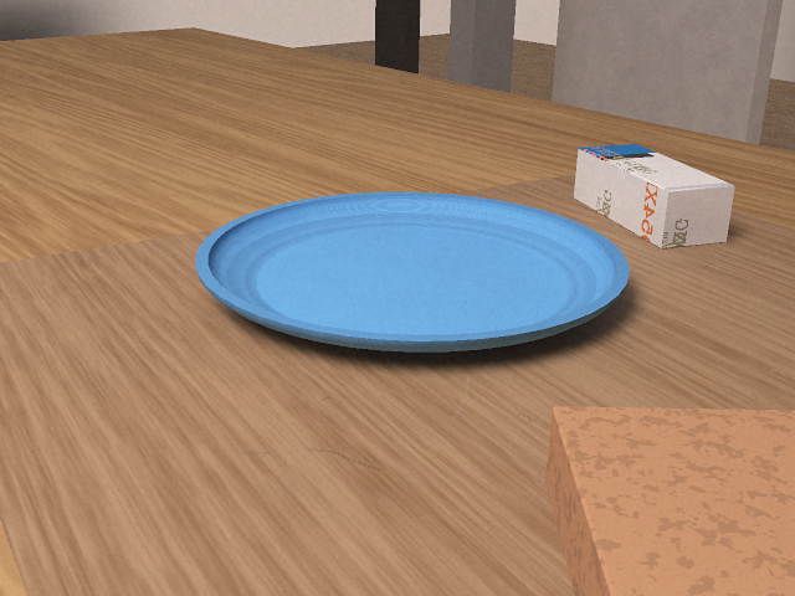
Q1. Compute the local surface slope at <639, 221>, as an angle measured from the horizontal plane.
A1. 90°

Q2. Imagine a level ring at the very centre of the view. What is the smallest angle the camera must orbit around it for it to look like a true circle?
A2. 68°

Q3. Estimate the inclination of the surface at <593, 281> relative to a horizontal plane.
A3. 24°

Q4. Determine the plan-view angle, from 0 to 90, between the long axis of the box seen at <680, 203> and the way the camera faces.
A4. 19°

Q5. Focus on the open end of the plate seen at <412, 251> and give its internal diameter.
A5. 16.5 cm

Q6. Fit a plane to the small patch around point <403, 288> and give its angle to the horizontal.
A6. 0°

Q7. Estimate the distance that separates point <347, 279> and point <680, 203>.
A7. 16.1 cm

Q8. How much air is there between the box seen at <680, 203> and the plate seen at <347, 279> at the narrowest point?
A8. 3.9 cm

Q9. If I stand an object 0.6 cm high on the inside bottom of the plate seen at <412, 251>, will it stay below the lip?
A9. Yes

